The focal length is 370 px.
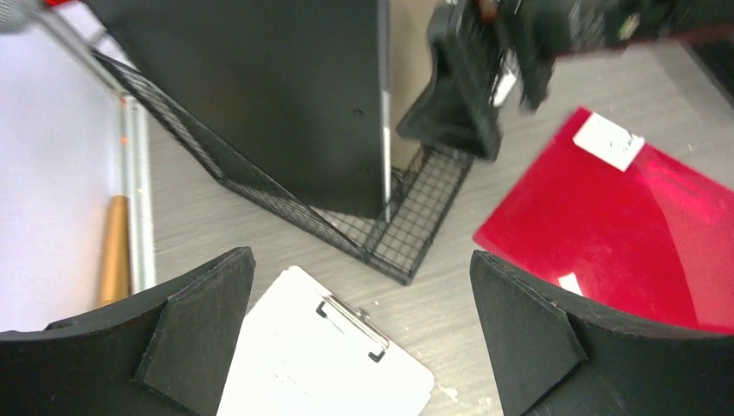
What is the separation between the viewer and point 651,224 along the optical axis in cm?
45.4

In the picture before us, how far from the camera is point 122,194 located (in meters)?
0.568

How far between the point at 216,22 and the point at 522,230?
397 mm

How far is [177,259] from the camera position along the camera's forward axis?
492 millimetres

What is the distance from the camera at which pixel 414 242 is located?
1.555 feet

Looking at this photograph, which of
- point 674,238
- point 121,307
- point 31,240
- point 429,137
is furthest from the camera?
point 674,238

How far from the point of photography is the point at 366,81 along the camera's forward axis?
25.3 centimetres

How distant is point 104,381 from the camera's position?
0.214 feet

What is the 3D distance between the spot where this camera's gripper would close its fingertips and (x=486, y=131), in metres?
0.115

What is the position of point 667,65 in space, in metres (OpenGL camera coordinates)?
(0.441, 0.211, -0.543)

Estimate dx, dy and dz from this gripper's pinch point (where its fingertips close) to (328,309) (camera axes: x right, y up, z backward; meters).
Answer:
(-0.043, -0.101, -0.295)

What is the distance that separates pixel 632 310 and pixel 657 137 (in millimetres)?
245

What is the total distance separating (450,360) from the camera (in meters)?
0.419

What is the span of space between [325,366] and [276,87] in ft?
0.996

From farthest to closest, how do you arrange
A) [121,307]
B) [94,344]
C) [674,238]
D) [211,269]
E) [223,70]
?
[674,238] > [223,70] > [211,269] > [121,307] > [94,344]

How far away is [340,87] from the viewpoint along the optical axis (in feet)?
0.881

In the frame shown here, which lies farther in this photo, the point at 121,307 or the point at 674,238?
the point at 674,238

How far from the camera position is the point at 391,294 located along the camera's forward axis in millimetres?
453

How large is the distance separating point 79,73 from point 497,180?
0.652m

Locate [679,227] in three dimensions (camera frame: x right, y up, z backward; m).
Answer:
(0.381, -0.022, -0.450)

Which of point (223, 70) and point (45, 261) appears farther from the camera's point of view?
point (45, 261)

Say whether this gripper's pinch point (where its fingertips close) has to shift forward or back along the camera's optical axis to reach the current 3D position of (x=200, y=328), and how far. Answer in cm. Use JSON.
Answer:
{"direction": "back", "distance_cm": 4.7}

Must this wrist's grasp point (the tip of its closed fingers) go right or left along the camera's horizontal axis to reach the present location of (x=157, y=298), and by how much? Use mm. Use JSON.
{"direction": "left", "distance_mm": 48}

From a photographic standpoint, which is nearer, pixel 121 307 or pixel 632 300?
pixel 121 307

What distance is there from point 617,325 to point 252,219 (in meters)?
0.480

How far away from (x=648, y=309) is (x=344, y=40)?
1.450 feet

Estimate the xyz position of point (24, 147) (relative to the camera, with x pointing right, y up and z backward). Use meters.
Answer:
(-0.409, 0.073, -0.442)
